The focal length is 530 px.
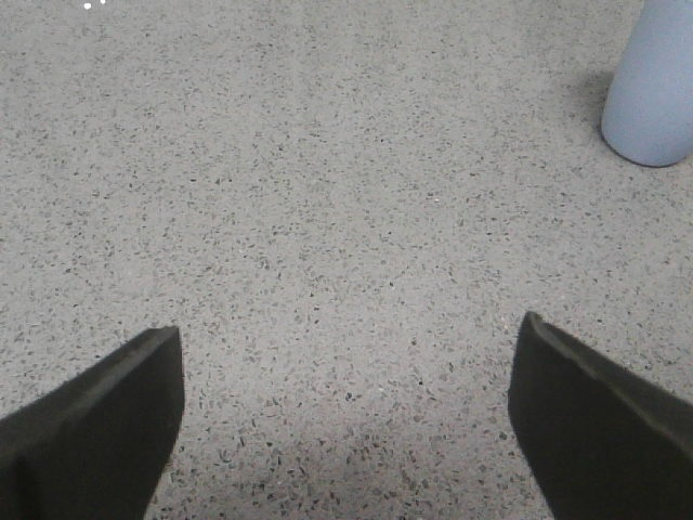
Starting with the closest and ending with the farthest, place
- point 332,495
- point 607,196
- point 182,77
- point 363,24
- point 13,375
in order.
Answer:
1. point 332,495
2. point 13,375
3. point 607,196
4. point 182,77
5. point 363,24

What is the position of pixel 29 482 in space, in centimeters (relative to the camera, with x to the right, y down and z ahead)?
(-3.7, 2.9, 6.2)

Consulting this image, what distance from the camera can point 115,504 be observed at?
0.081 metres

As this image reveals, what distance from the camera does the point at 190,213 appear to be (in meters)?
0.291

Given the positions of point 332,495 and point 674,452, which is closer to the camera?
point 674,452

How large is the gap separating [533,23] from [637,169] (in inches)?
6.11

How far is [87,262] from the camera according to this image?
27.0cm

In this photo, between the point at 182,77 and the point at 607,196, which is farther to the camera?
the point at 182,77

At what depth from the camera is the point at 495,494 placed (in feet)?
0.719

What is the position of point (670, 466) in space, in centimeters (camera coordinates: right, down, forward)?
(4.1, 2.9, 6.8)

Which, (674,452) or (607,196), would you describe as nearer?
(674,452)

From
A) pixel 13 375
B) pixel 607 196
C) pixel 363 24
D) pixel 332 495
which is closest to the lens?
pixel 332 495

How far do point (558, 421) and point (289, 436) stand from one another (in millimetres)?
157

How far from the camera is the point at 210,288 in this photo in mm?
266

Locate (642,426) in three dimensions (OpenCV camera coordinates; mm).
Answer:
(40, 26, 72)

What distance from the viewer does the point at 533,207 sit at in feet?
1.013

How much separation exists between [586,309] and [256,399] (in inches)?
6.67

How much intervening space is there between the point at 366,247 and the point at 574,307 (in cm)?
11.0

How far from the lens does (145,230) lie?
0.284 metres

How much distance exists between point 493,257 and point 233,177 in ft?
0.503

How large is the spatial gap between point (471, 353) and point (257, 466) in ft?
0.358

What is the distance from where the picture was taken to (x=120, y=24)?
0.386 meters

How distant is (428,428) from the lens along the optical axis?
0.763 ft
